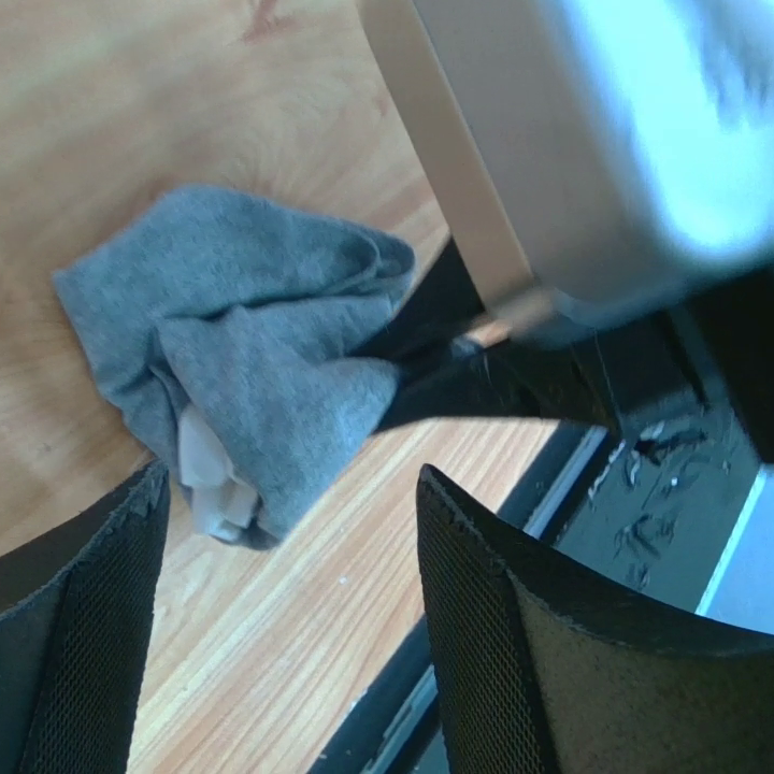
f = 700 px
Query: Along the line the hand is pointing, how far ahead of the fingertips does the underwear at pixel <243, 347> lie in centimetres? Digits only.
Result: 4.1
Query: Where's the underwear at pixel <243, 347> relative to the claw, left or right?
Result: left
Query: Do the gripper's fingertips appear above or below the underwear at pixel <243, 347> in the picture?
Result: below
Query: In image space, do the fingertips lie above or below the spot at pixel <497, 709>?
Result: above
